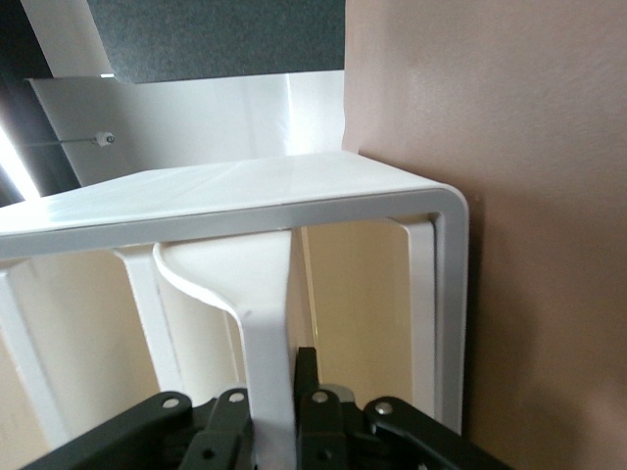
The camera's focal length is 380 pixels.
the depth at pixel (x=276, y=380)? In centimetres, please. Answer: 11 cm
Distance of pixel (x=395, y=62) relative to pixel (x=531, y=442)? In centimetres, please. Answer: 27 cm
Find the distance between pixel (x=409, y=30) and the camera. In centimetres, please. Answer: 26 cm
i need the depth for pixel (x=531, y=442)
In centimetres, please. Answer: 15 cm
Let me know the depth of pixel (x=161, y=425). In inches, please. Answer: 4 in
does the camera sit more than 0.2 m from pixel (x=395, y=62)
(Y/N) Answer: Y
